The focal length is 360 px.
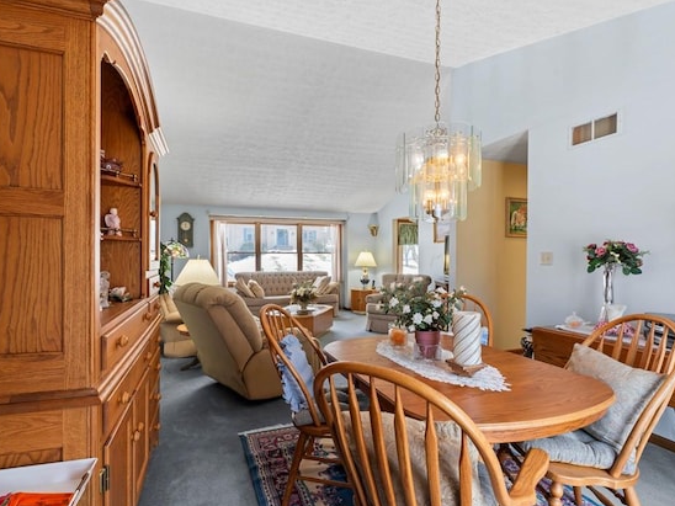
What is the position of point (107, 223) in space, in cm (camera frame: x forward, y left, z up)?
(175, 113, 15)

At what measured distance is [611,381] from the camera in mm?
1427

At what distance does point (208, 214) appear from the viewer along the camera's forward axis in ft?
23.1

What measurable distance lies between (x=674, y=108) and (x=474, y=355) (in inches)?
86.9

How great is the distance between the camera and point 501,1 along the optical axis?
253 centimetres

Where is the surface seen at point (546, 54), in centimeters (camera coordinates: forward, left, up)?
(312, -183, 174)

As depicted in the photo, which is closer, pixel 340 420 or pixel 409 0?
pixel 340 420

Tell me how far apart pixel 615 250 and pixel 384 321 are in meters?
3.55

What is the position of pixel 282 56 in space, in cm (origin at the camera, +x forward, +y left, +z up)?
(352, 54, 195)

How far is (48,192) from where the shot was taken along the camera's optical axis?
0.97 m

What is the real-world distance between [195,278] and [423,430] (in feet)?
11.1

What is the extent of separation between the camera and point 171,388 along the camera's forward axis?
3.28m

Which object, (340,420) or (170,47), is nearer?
(340,420)

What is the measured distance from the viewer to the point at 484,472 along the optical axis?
1.19 meters

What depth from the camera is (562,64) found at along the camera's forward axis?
298 centimetres

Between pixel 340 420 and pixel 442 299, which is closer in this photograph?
pixel 340 420

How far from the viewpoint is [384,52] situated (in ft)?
11.4

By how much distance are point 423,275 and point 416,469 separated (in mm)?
5628

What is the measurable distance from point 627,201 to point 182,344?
454cm

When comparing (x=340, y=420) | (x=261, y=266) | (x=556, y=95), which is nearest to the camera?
(x=340, y=420)

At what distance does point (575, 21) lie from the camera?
2.75 m

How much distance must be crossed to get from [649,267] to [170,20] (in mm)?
4033

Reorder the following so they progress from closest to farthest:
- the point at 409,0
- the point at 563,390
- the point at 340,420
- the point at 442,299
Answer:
1. the point at 340,420
2. the point at 563,390
3. the point at 442,299
4. the point at 409,0
